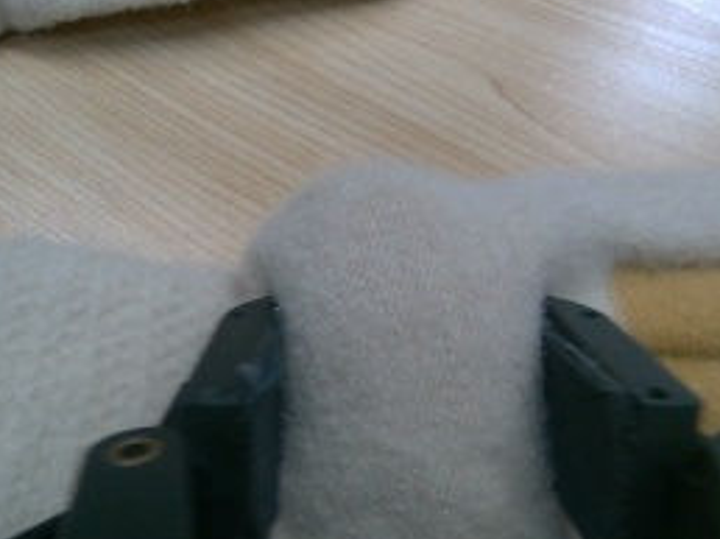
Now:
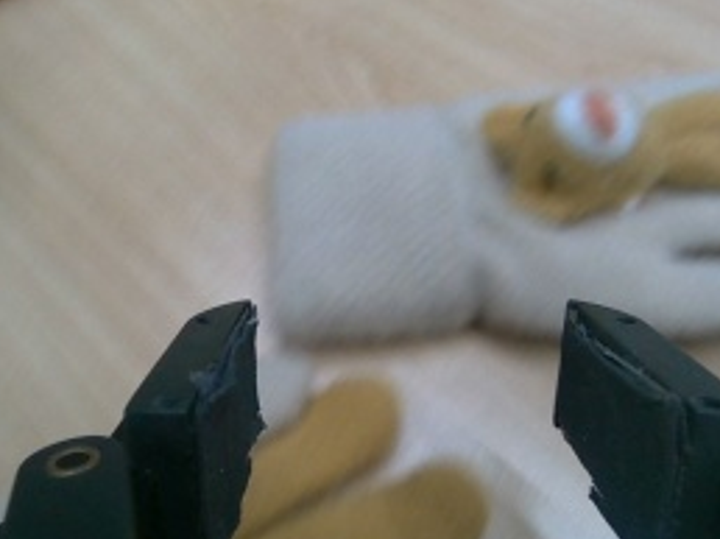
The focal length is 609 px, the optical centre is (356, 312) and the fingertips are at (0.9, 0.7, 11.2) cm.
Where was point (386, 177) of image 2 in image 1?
out of view
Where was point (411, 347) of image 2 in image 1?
out of view
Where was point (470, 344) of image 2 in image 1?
[10, 56]
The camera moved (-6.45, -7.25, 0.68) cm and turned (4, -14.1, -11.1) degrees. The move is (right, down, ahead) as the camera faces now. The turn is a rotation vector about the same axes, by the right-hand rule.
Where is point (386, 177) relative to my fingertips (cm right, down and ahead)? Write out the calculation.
In image 1: out of view, so can't triangulate
Depth ≈ 18.7 cm
Right of the camera = (x - centre x) · depth / focal length = (386 - 356) · 18.7 / 609 = 0.9 cm
Down from the camera = (y - centre y) · depth / focal length = (177 - 312) · 18.7 / 609 = -4.1 cm
Offset = (right, down, depth) - fingertips = (0.9, -4.1, 18.7) - (0.9, 0.7, 11.2) = (0.0, -4.8, 7.5) cm
If I closed now, would that point be between the fingertips? no
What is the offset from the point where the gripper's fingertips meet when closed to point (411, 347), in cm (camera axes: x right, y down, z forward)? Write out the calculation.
In image 1: out of view, so can't triangulate
Depth ≈ 16.0 cm
Right of the camera = (x - centre x) · depth / focal length = (411 - 356) · 16.0 / 609 = 1.4 cm
Down from the camera = (y - centre y) · depth / focal length = (347 - 312) · 16.0 / 609 = 0.9 cm
Offset = (right, down, depth) - fingertips = (1.4, 0.9, 16.0) - (0.9, 0.7, 11.2) = (0.5, 0.2, 4.8) cm
If I closed now, would that point be between the fingertips? no
